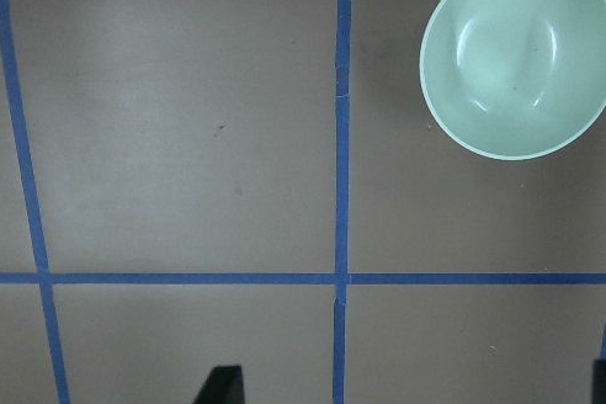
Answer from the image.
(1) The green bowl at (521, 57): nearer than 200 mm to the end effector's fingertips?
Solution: No
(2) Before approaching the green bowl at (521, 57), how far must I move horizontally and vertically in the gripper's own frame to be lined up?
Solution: Right by 100 mm and up by 111 mm
